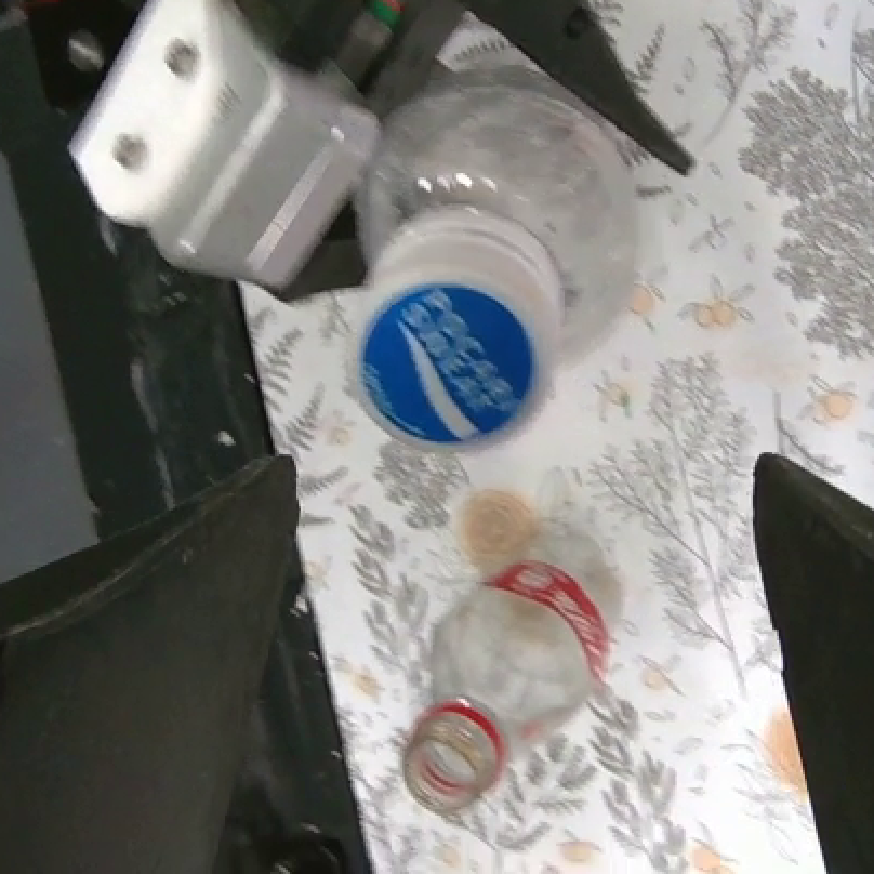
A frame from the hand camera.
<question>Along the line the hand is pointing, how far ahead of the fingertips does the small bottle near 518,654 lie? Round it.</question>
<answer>0.03 m.</answer>
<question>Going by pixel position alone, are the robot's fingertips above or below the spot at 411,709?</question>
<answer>Above.</answer>
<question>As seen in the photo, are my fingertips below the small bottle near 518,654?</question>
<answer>No.</answer>
